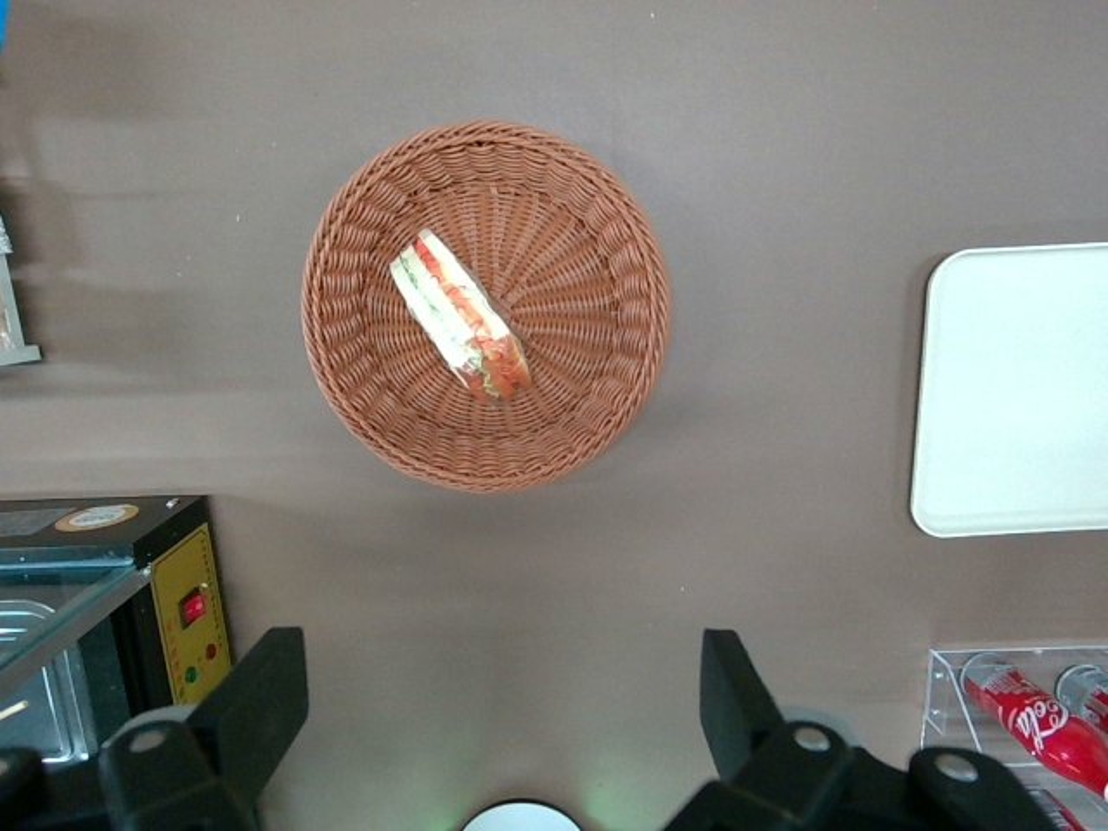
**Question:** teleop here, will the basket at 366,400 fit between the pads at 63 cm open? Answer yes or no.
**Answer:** yes

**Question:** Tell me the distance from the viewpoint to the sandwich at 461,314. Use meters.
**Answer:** 0.482 m

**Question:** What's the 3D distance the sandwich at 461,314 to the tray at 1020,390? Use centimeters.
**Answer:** 50.9 cm

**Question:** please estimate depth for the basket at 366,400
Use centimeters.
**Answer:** 56.9 cm

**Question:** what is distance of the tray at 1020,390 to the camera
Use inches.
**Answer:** 24.0 in

